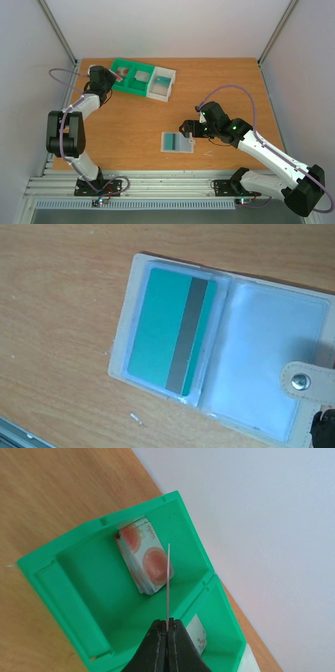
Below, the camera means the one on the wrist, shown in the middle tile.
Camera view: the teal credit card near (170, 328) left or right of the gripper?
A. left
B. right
B
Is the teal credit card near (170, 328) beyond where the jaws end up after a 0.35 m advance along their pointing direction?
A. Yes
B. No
B
